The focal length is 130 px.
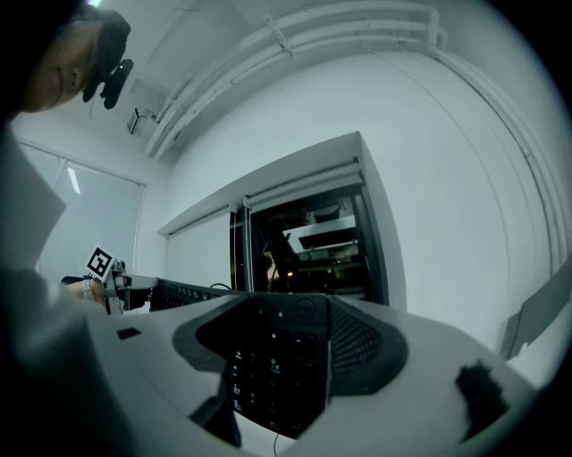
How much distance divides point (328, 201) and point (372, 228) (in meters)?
0.288

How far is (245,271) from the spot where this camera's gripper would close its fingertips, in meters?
0.796

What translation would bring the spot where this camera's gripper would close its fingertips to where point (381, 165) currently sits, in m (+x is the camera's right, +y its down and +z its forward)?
(0.335, -0.278, 0.292)

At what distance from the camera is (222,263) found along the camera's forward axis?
0.850 metres

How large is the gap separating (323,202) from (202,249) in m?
0.984

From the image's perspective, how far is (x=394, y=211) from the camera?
36.1 centimetres

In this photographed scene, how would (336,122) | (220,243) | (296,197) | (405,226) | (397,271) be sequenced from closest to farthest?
(405,226), (397,271), (336,122), (296,197), (220,243)

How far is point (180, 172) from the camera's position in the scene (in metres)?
1.234

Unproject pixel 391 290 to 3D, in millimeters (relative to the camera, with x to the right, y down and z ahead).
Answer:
(430, 258, 452)

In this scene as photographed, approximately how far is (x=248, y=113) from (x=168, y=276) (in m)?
1.889

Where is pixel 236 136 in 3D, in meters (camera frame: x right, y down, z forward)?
(-0.379, -0.673, 0.829)

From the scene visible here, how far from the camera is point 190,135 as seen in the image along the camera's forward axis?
1481 millimetres

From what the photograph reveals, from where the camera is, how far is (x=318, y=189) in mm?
710

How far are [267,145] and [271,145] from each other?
26 mm

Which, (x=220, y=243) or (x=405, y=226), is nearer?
(x=405, y=226)

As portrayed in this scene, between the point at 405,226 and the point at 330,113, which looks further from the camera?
the point at 330,113

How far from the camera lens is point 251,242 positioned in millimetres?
843

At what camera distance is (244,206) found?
899 millimetres

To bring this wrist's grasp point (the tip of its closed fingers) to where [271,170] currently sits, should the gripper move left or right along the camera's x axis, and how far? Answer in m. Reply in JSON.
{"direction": "left", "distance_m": 0.083}

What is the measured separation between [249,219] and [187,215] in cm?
65.2

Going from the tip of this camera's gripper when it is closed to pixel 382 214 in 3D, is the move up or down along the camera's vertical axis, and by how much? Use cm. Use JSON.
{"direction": "up", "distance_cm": 10.9}

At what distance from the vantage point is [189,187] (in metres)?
1.005

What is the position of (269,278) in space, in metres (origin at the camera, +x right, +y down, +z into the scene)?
(-0.128, 0.336, 0.864)

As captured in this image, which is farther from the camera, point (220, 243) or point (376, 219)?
point (220, 243)

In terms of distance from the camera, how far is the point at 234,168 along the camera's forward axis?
73.7cm

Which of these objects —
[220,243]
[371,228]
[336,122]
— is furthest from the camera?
[220,243]

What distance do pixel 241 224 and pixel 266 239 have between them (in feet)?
0.693
